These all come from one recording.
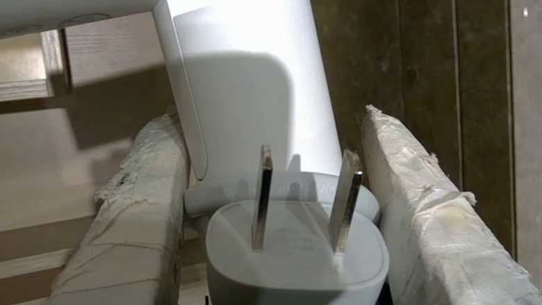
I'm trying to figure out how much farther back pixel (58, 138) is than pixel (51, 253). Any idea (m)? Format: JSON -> {"result_m": 0.081}
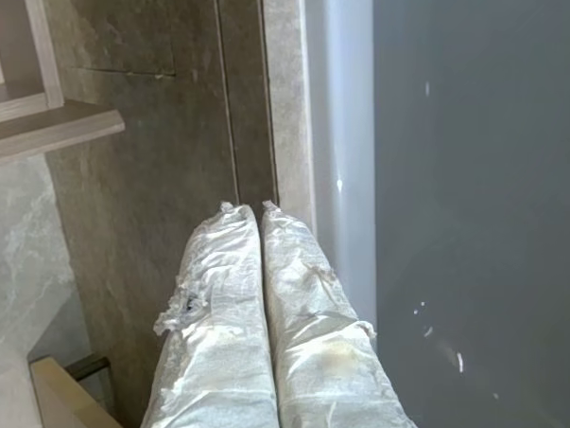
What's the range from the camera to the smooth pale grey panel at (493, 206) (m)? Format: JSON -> {"result_m": 0.803}
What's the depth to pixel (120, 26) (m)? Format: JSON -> {"result_m": 0.686}
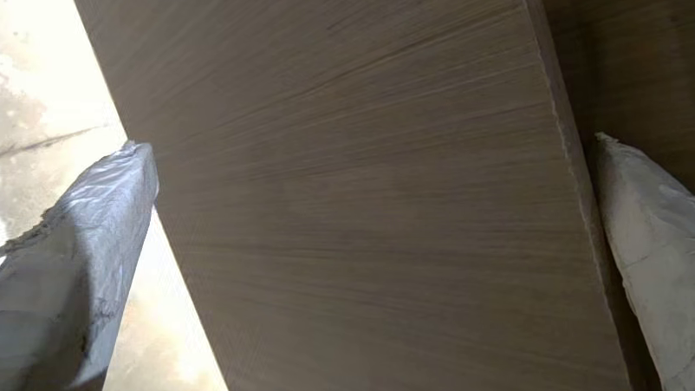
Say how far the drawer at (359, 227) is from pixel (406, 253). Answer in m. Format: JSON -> {"result_m": 0.019}
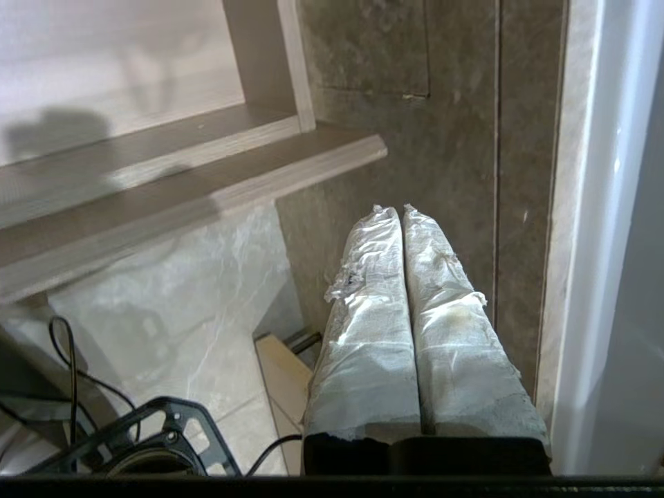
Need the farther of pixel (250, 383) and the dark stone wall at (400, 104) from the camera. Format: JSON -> {"result": "pixel (250, 383)"}
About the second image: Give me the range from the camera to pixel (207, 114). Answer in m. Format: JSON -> {"result_m": 0.608}
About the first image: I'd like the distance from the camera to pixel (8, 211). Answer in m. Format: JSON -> {"result_m": 0.528}
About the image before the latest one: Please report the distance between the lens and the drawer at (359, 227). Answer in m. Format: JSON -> {"result_m": 0.162}
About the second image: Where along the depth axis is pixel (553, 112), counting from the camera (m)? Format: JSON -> {"result_m": 0.855}
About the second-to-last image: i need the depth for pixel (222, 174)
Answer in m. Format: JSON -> {"result_m": 0.218}
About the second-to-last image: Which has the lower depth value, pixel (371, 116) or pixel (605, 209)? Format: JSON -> {"result": "pixel (605, 209)"}
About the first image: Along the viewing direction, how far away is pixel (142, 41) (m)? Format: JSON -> {"result_m": 0.581}
